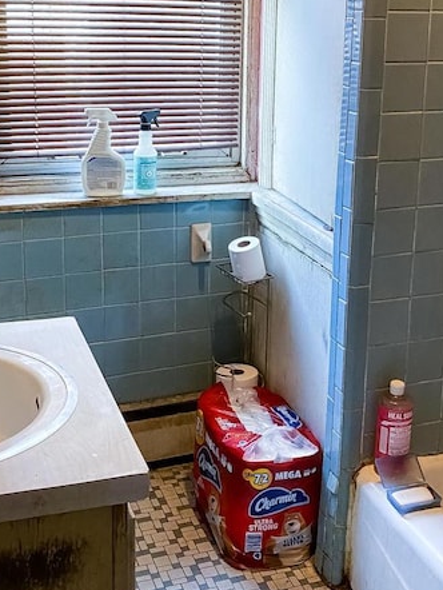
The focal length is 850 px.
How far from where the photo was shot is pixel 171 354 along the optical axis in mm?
2530

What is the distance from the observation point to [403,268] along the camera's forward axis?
194 cm

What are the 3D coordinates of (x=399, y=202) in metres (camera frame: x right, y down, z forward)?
(0.40, -0.21, 1.89)

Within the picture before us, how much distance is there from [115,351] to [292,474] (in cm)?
65

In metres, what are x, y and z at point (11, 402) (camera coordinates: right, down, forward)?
(-0.37, 0.19, 1.52)

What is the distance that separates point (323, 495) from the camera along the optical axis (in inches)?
84.5

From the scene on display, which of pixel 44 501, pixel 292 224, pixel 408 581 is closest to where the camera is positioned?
pixel 44 501

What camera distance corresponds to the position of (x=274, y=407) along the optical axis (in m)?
2.33

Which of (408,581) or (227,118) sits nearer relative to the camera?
(408,581)

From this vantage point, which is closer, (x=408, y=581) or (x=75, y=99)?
(x=408, y=581)

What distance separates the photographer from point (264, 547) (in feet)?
7.11

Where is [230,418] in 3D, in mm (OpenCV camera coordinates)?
(23, 316, 2251)

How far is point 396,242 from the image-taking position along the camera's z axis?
1.92 meters

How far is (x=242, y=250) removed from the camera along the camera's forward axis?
229cm

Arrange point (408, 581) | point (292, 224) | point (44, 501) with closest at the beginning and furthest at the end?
point (44, 501)
point (408, 581)
point (292, 224)

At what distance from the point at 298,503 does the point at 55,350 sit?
864mm

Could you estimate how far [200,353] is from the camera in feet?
8.42

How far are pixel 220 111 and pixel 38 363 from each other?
121cm

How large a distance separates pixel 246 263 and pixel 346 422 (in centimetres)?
53

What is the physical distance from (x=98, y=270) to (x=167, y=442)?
23.1 inches

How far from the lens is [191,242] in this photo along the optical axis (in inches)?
95.9

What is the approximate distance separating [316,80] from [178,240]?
63cm
